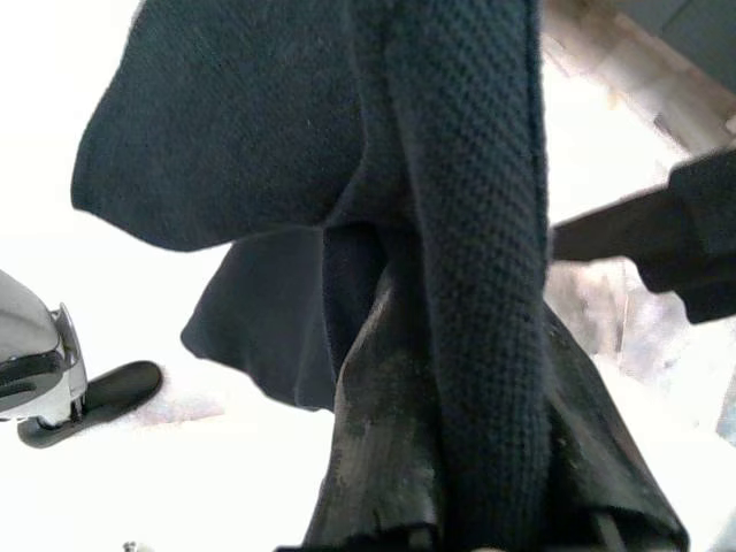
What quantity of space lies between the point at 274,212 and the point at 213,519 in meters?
0.69

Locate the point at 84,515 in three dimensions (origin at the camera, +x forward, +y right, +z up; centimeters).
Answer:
(60.6, -37.5, -32.1)

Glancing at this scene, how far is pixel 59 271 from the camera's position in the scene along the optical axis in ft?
2.38

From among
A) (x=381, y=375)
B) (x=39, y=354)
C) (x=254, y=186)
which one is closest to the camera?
(x=381, y=375)

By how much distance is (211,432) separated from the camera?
0.70 m

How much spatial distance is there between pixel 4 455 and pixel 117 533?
0.18 m

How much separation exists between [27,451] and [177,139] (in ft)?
2.36

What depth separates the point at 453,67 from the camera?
0.06 metres

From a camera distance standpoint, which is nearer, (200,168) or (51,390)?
(200,168)

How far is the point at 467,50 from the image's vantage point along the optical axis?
0.199 feet

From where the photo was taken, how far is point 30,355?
0.35 m

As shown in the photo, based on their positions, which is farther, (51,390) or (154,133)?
(51,390)

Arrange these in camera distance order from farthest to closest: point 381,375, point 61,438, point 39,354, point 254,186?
point 61,438 → point 39,354 → point 254,186 → point 381,375

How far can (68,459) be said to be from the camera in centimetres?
62.1

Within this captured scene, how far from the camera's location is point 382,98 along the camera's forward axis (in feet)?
0.20

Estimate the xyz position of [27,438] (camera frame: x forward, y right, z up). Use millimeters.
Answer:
(609, -452, -221)

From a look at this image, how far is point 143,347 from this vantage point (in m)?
0.71

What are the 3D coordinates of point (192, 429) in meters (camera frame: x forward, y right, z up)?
(0.688, -0.263, -0.235)

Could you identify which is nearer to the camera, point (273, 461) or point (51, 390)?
point (51, 390)

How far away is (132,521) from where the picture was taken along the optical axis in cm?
61.6

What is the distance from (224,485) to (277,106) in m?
0.71

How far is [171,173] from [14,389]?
0.36m
